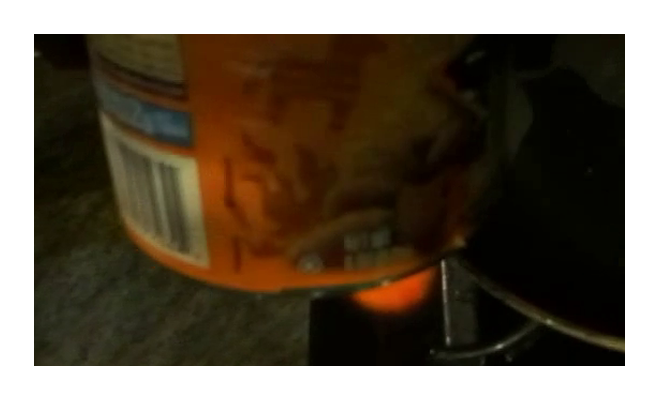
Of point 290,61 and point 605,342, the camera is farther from point 605,342.
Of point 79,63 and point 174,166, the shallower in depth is point 174,166.
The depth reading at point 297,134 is 12.6 centimetres.
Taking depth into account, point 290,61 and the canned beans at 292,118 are 1.0 centimetres apart.
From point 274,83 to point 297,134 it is 0.9 centimetres.
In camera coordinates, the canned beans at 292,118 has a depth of 12.5 centimetres.
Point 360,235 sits 13.7 centimetres from the camera.
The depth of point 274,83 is 12.2 centimetres.
